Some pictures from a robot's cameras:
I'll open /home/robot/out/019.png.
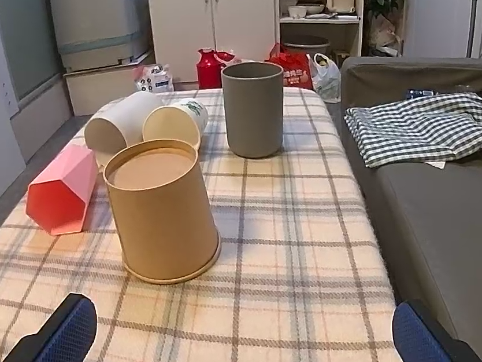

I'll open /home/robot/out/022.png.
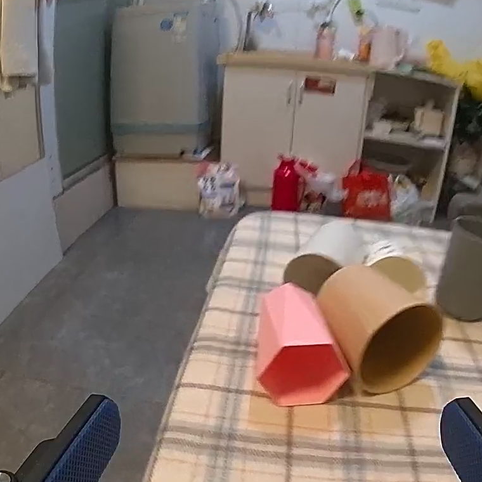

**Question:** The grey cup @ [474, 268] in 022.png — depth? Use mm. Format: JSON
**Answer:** {"answer_mm": 377}

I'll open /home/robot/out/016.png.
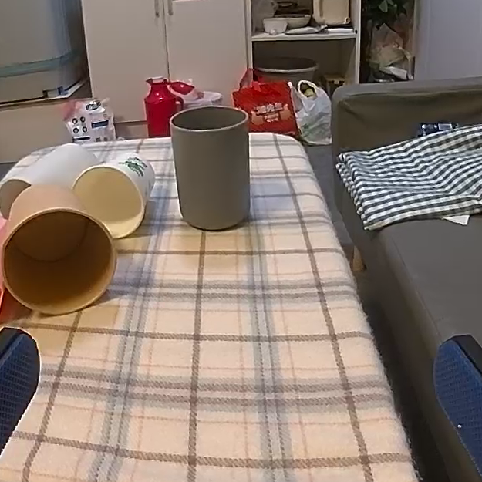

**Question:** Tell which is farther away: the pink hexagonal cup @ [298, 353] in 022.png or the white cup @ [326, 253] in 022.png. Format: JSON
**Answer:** {"answer": "white cup"}

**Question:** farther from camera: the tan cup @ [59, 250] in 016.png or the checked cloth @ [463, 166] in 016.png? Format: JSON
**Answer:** {"answer": "checked cloth"}

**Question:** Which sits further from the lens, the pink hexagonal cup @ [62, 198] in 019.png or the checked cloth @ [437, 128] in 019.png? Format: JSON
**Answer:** {"answer": "checked cloth"}

